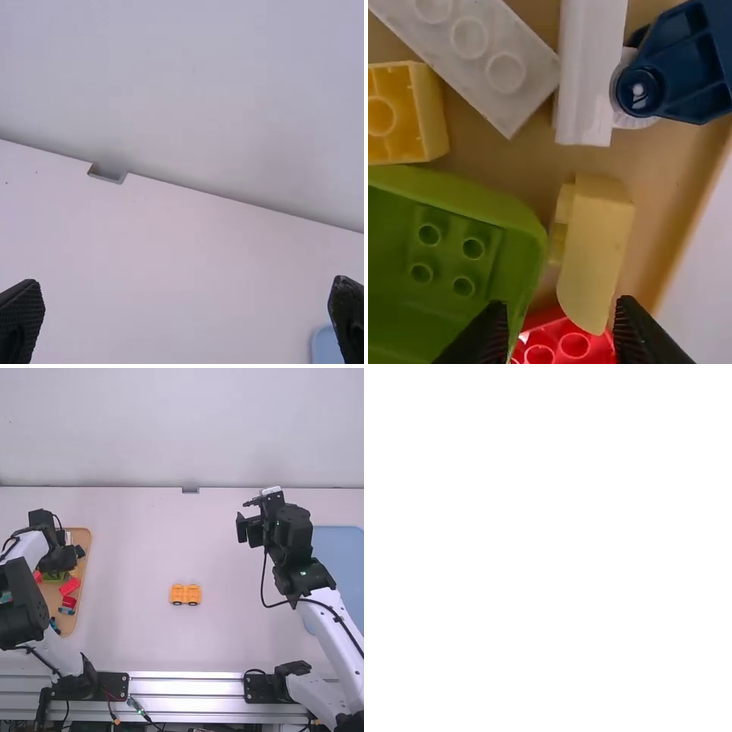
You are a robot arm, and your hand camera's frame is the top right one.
Q1. What's the fingertip-to-target distance if the target is the green tub-shaped block at x=404, y=269?
A1. 6.8 cm

Q2. Is the pale yellow block at x=596, y=242 less than 1 cm from where the fingers end?
A2. No

